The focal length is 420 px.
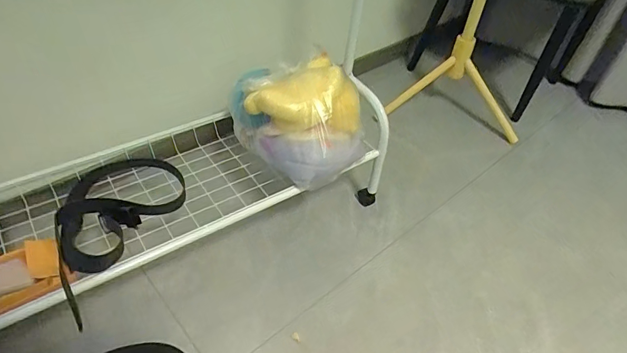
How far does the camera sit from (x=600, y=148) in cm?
137.2

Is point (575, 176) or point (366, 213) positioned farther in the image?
point (575, 176)

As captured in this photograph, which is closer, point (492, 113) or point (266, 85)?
point (266, 85)

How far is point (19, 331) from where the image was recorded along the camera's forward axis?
2.455 ft

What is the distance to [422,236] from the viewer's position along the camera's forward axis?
989mm

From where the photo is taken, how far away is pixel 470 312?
0.857 meters

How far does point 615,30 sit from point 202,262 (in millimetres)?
1604

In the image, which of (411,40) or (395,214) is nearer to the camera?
(395,214)

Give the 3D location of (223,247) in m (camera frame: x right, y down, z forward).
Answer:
(-0.204, 0.160, 0.938)

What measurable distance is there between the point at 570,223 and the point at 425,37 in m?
0.766

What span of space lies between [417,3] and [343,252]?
3.054 feet

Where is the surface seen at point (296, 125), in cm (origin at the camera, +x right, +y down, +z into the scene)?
(-3.1, -9.5, 78.2)

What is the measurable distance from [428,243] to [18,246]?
2.668 feet

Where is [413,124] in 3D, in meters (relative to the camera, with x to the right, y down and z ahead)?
(0.307, -0.160, 1.281)

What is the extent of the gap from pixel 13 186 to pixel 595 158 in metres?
1.602

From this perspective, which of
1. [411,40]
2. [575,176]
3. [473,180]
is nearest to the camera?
[473,180]

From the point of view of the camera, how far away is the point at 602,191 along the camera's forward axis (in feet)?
4.167

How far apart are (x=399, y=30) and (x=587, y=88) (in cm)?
77.9

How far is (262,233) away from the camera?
960 millimetres

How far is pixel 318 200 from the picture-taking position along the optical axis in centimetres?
105.9

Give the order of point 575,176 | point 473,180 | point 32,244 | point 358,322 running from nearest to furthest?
point 32,244 < point 358,322 < point 473,180 < point 575,176

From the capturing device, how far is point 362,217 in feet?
3.374

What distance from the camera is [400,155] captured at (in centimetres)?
116.3
